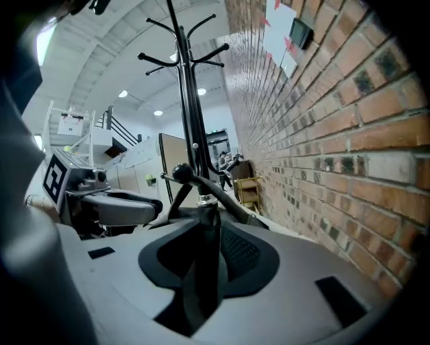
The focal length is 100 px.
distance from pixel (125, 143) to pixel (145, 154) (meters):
2.4
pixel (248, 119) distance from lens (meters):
1.4
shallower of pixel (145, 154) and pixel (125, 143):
pixel (145, 154)
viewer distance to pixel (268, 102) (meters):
0.6
